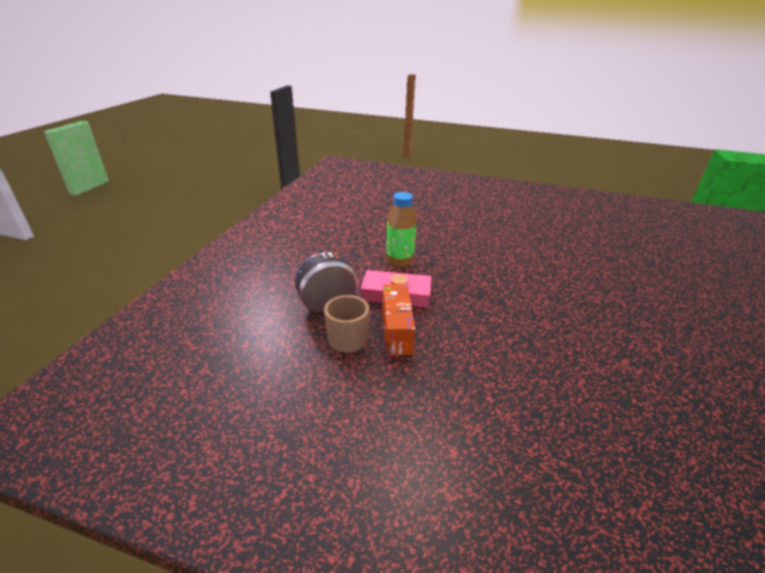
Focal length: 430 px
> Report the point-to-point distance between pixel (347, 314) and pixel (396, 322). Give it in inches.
3.2
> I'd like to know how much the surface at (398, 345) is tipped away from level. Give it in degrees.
90
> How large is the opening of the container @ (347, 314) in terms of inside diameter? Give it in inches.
1.9
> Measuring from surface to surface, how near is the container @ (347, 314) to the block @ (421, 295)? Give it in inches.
2.4
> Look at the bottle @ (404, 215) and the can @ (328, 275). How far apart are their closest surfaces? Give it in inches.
4.4
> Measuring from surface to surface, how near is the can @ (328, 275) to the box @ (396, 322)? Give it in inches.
1.4
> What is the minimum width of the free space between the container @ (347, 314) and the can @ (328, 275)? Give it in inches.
1.2
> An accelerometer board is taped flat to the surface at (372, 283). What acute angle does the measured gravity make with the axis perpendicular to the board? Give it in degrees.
2
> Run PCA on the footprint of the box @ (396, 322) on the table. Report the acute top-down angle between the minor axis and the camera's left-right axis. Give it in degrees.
4
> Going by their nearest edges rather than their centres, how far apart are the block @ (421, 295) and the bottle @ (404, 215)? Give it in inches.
2.2
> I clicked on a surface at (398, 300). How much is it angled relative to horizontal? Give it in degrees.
0
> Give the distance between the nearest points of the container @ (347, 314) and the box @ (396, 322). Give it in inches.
0.9
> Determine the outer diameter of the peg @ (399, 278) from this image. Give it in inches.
1.0
